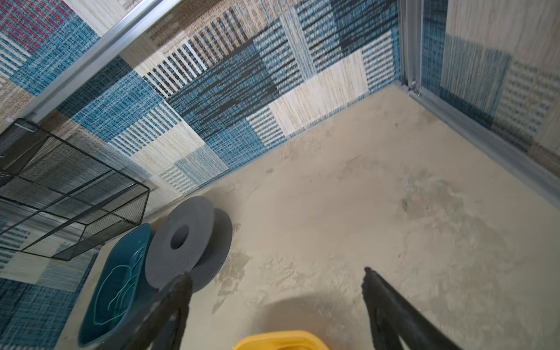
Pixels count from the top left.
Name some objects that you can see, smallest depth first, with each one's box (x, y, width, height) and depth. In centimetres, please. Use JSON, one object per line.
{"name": "gray spool", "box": [145, 196, 70, 93], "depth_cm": 45.6}
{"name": "teal wire", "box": [93, 246, 53, 80], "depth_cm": 51.9}
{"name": "teal plastic basket", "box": [78, 224, 79, 123], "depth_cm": 52.9}

